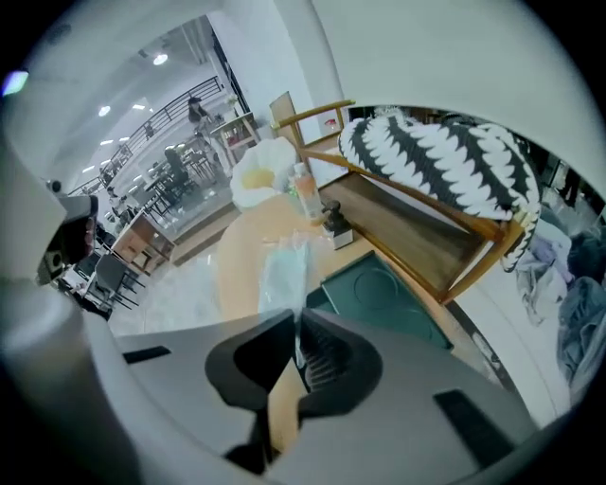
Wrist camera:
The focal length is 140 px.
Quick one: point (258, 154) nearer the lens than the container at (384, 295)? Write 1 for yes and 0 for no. 0
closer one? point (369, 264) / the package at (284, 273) The package at (284, 273)
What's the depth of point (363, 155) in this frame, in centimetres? 21.4 cm
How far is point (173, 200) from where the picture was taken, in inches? 97.4 in
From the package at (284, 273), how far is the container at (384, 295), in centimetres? 22.7 cm
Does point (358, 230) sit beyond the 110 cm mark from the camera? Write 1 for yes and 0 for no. 0
